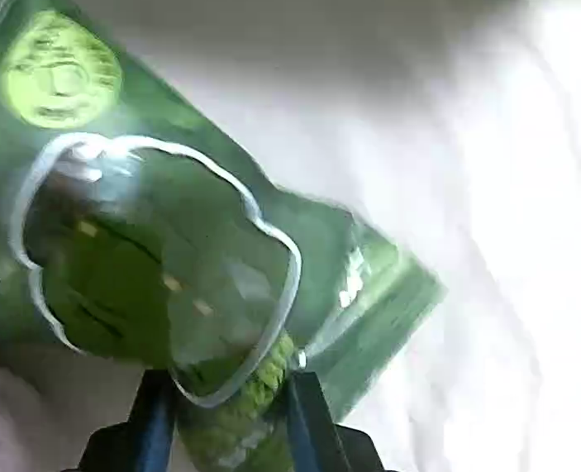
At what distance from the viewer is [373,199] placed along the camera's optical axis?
0.139 meters

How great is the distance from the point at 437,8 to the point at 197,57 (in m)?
0.071

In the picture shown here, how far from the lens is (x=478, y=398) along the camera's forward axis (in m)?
0.153

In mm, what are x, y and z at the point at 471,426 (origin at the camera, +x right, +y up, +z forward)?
(62, -63, 154)

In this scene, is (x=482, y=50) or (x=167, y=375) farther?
(x=482, y=50)

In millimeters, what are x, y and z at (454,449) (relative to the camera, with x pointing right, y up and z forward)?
(57, -71, 154)

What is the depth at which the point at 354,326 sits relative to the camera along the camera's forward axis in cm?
11.4

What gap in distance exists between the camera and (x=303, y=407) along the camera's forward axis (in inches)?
3.80

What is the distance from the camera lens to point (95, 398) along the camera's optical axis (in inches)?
4.76

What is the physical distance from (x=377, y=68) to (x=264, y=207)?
0.059 metres

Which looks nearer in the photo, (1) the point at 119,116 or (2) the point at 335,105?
(1) the point at 119,116

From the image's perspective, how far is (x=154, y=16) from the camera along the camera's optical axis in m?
0.125

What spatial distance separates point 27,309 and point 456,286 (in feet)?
0.381

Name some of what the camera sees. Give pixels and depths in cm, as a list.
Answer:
- dark green pouch [101,225]: 9.2 cm

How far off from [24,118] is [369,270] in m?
0.081

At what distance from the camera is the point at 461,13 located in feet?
0.443

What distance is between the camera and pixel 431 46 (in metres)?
0.135

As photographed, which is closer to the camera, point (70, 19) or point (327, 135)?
point (70, 19)
